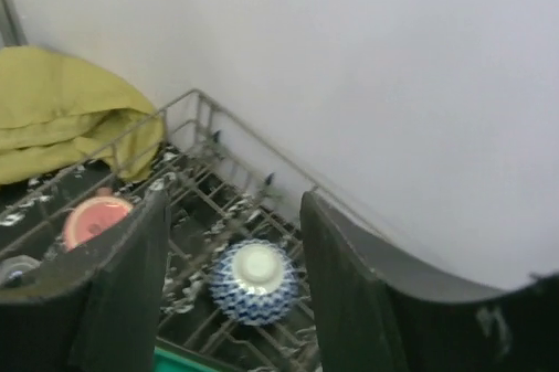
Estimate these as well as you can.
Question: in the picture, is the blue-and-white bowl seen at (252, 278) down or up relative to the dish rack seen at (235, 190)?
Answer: down

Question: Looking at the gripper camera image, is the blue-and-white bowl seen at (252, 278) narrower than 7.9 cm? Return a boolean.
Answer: false

